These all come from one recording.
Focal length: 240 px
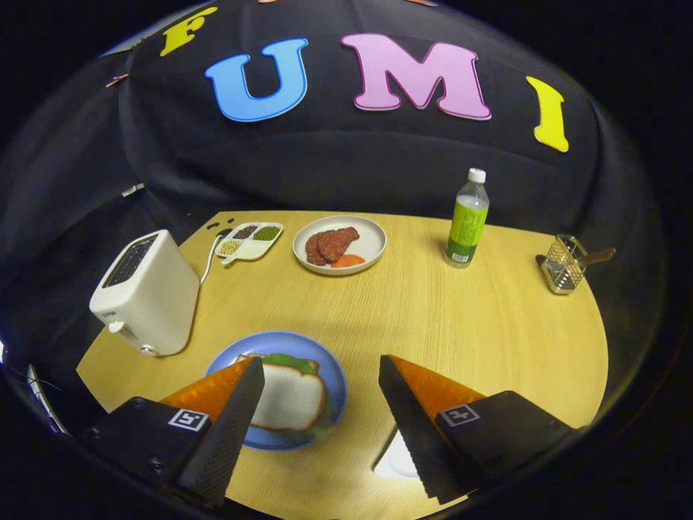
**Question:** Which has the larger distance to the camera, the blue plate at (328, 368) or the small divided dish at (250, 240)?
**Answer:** The small divided dish.

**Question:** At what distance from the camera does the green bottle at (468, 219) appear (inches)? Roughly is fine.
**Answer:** 15in.

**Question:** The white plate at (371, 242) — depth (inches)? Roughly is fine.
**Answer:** 20in.

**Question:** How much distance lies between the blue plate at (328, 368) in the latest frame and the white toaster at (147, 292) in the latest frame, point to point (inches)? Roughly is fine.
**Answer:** 11in.

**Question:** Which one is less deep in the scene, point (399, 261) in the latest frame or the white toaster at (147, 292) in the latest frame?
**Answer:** The white toaster at (147, 292) in the latest frame.

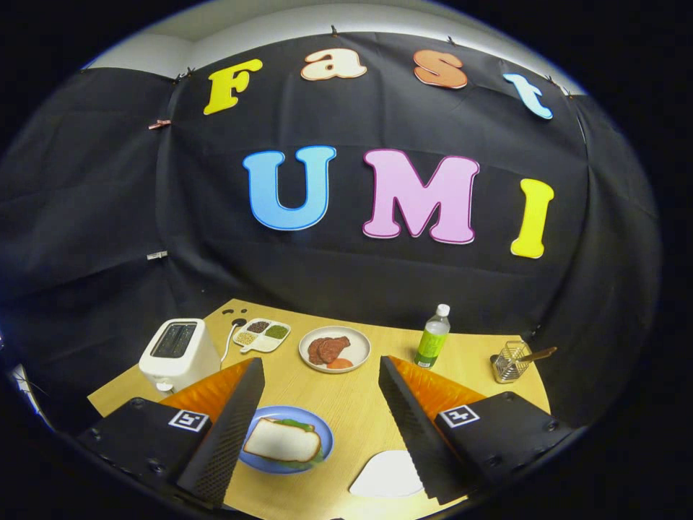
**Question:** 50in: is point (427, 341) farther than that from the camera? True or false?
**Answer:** False.

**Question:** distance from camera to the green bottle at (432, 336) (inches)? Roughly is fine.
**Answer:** 20in.

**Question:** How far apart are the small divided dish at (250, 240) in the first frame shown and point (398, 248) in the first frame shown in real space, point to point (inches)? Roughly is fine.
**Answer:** 14in.

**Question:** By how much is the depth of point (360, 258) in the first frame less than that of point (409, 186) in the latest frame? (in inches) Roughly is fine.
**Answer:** 8in.

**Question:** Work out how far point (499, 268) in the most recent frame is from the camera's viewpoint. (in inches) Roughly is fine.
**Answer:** 27in.

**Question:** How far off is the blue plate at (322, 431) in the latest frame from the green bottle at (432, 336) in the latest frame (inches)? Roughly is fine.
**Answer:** 14in.

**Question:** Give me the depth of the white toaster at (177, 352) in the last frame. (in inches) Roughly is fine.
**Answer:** 14in.

